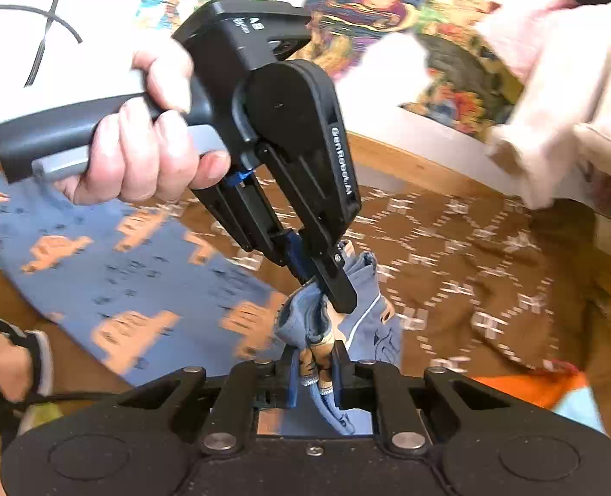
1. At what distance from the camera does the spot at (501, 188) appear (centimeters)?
58.9cm from the camera.
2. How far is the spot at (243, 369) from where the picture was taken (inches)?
It's about 3.4in away.
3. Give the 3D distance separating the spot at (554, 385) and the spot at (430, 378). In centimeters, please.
approx 23.4cm
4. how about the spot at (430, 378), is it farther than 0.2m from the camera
no
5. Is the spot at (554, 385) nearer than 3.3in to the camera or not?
no
